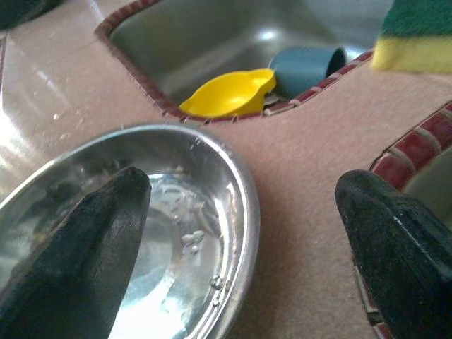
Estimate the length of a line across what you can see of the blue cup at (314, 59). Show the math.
True size ≈ 8.5 cm
Endpoints: (276, 80), (338, 47)
Apparent size = √((338 − 276)² + (80 − 47)²) = 70 px
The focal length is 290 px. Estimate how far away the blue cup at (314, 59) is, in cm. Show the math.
Distance from the camera = focal length × true size / apparent size = 290 × 8.5 / 70 = 35.2 cm
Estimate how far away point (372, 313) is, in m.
0.099
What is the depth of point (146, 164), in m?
0.166
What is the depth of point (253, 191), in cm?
11.9
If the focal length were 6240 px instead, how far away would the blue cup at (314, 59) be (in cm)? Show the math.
Distance from the camera = focal length × true size / apparent size = 6240 × 8.5 / 70 = 757.7 cm
